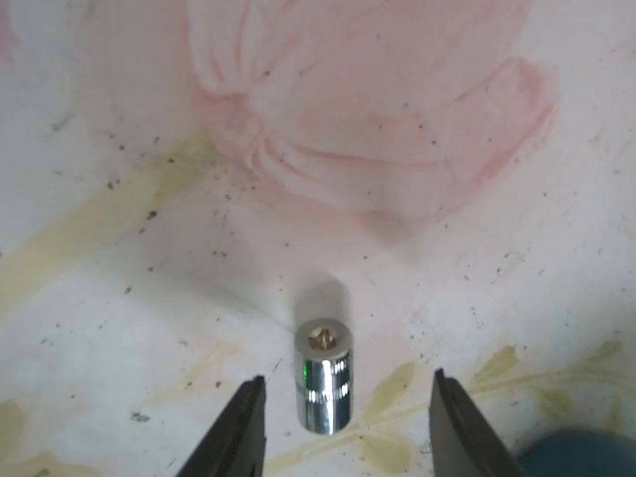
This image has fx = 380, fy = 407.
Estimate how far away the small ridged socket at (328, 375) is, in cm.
10.9
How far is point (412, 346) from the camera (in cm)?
13.4
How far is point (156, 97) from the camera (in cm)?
9.1
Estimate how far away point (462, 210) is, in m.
0.125
